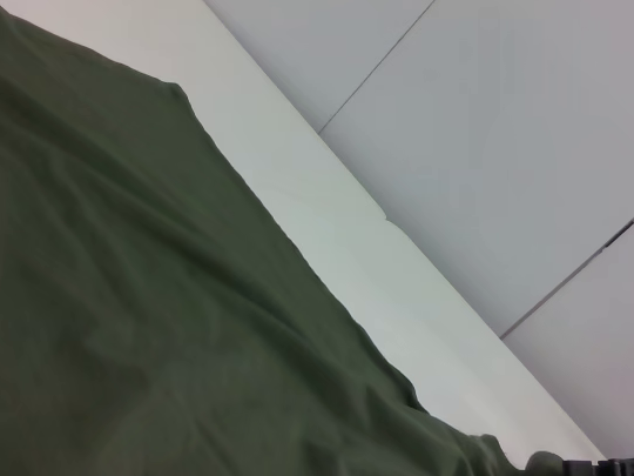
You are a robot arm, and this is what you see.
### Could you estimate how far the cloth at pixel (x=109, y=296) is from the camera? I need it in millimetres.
363 millimetres

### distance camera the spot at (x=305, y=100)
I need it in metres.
1.065 metres

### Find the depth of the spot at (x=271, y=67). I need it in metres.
1.095 metres

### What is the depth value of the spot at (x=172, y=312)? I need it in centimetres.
39.3 centimetres

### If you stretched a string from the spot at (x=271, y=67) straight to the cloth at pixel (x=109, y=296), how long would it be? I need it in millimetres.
790 millimetres

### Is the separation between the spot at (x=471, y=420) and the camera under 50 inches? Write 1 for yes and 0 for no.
1

